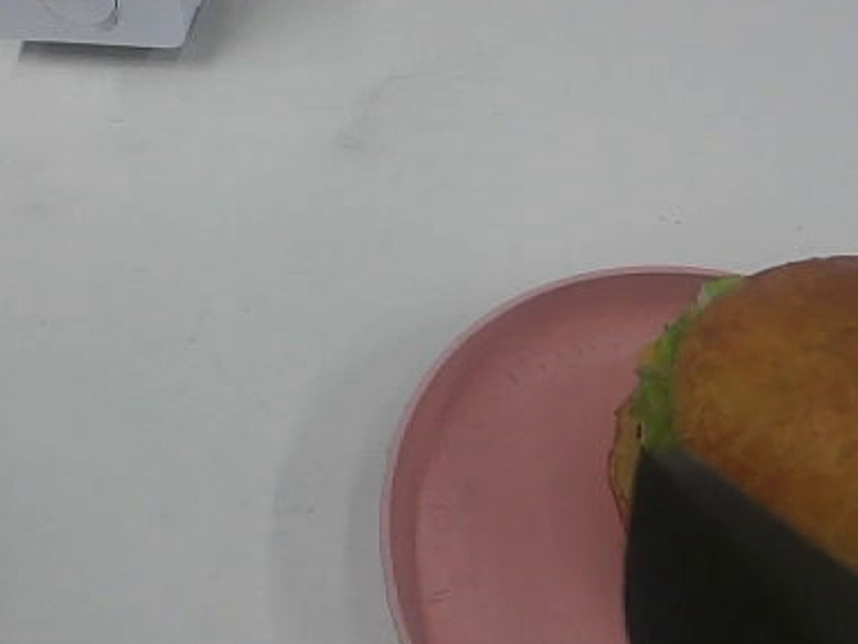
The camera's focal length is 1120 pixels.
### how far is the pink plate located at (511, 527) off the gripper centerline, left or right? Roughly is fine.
Right 7 centimeters.

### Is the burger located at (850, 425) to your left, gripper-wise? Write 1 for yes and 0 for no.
0

